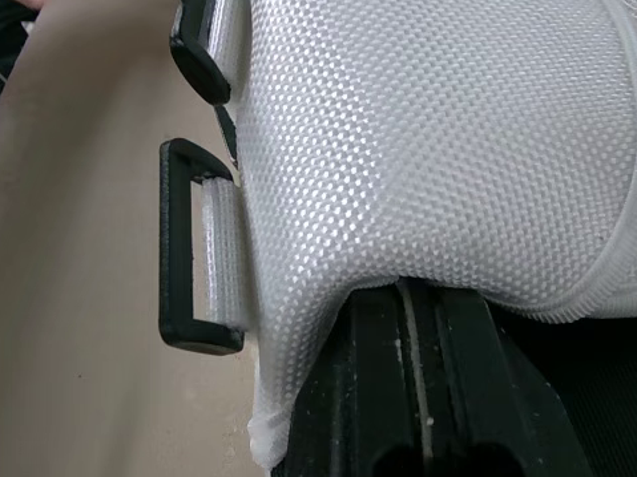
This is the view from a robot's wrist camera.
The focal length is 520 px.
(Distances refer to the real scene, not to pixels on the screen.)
* **the spot at [456, 12] → the spot at [399, 197] length:** 42mm.
* **line length the spot at [400, 63] to the spot at [490, 277]:** 36mm.
* **far object the spot at [456, 12] vs the spot at [443, 383]:** The spot at [456, 12].
